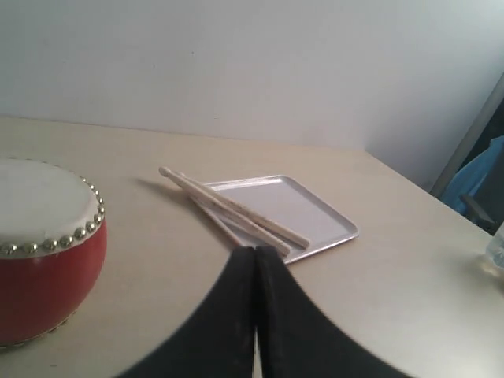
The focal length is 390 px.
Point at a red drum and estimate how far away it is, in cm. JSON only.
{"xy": [53, 230], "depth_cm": 27.2}
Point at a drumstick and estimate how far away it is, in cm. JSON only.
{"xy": [191, 189], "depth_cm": 56.2}
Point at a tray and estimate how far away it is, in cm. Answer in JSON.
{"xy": [277, 197], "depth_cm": 68.1}
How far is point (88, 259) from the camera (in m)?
0.298
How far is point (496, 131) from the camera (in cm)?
153.5
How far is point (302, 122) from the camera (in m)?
0.959
